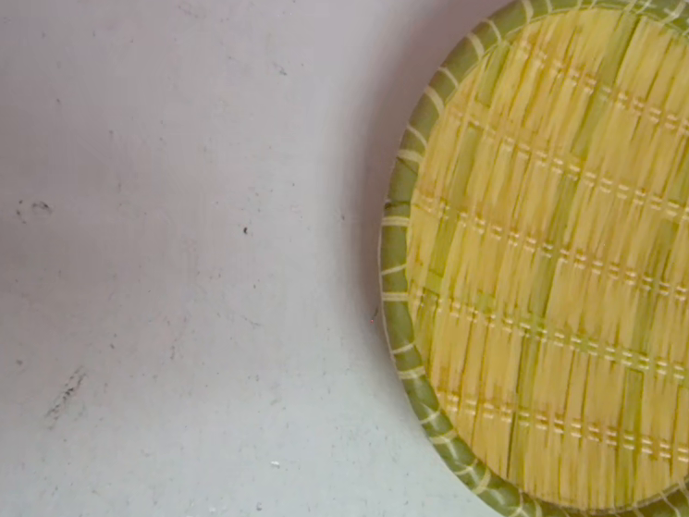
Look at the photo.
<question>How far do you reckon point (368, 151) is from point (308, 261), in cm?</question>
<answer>4.1</answer>
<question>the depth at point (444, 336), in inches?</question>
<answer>7.9</answer>
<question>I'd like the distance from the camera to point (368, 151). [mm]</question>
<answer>207</answer>
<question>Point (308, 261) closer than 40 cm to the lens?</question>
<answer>yes</answer>
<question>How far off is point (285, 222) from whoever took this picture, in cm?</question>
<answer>19.0</answer>
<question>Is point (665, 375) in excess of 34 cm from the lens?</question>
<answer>no</answer>
